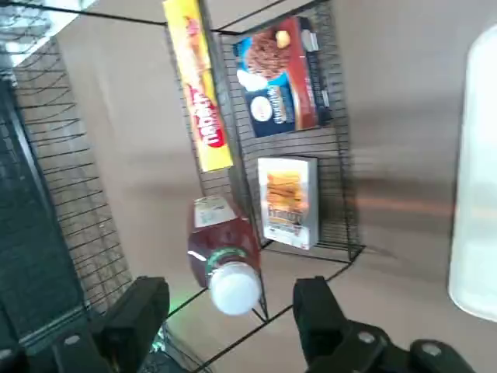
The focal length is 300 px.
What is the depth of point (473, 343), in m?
0.444
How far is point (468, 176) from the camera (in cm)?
38.9
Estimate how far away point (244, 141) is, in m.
0.599
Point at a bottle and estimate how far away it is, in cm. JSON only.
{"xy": [223, 246], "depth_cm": 29.0}
